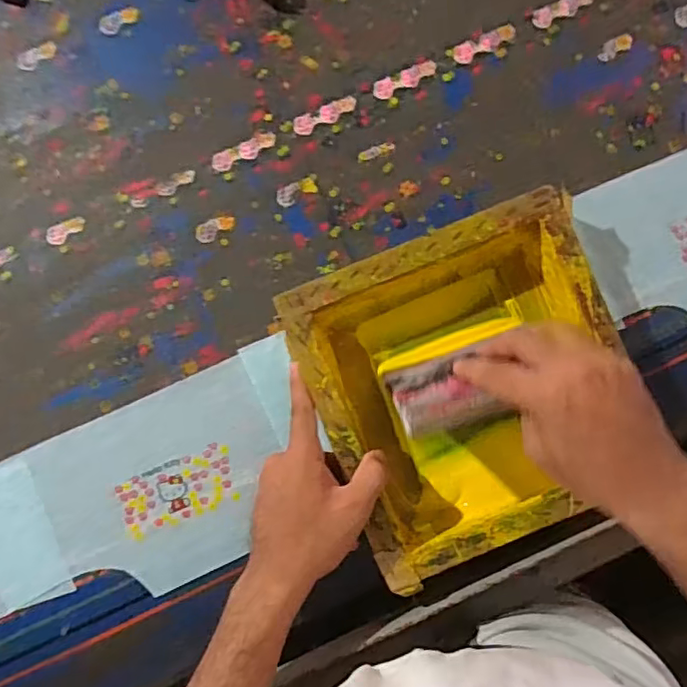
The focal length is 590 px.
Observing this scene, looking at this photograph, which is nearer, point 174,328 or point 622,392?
point 622,392

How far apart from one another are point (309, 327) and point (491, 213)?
170 millimetres

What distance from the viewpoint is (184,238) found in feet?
1.712

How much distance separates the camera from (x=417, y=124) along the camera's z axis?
52.5 cm

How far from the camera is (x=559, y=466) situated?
0.353 metres

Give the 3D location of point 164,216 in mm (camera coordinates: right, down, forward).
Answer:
(-150, -106, 528)

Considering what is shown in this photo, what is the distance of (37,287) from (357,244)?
10.81 inches

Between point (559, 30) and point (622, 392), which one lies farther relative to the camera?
point (559, 30)

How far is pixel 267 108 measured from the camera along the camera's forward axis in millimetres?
536

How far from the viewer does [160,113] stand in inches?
21.39

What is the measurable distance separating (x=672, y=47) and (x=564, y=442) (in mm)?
400

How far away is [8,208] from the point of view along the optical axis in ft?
1.775

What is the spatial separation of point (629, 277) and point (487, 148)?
0.546ft

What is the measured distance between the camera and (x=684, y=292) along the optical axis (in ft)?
1.589

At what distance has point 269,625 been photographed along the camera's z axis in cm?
39.0

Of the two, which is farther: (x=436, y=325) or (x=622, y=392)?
(x=436, y=325)

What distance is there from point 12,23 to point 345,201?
335 mm

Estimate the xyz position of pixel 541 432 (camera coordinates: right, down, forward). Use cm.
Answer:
(12.5, 5.6, 35.4)

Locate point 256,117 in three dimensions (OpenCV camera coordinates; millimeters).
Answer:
(-73, -194, 538)

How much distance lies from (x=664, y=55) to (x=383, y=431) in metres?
0.415

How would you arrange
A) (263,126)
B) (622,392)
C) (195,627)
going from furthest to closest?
1. (263,126)
2. (195,627)
3. (622,392)

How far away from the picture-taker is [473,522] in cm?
43.1

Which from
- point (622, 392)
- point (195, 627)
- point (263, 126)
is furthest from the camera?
point (263, 126)
